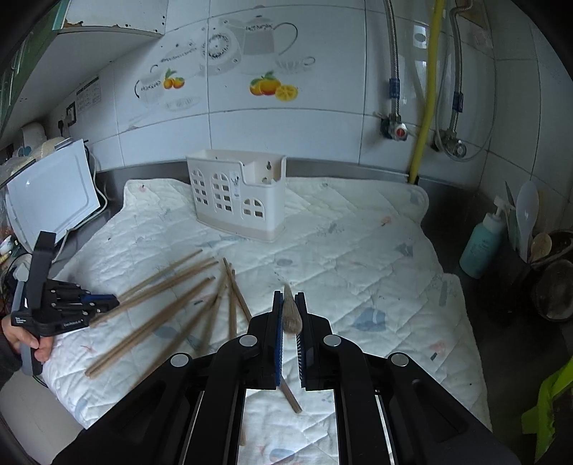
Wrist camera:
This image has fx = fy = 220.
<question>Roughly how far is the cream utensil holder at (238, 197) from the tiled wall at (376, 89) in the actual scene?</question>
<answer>0.340 m</answer>
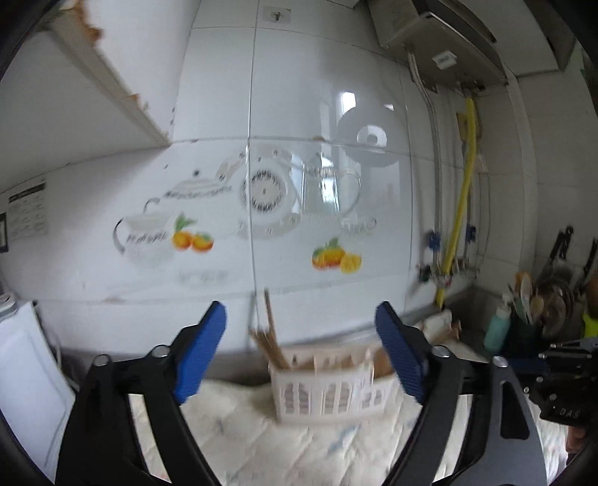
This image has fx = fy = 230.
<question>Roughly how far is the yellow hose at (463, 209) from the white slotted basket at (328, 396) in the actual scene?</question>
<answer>0.465 m</answer>
